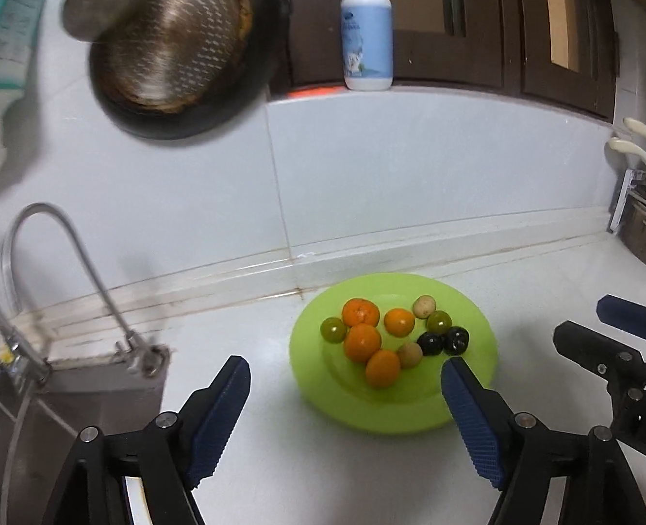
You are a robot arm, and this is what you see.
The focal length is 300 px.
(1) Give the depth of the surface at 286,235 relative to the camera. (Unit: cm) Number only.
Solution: 38.1
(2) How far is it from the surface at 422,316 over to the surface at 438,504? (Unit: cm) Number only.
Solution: 20.4
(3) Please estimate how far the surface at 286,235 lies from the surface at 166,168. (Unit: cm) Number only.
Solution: 17.5
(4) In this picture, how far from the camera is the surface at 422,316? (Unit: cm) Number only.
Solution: 32.1
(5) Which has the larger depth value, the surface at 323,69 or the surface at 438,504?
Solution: surface at 323,69
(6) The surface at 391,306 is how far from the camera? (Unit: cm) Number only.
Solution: 35.5
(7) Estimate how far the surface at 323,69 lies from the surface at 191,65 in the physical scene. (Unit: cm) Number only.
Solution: 17.9
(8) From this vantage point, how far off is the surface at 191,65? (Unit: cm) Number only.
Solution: 21.5
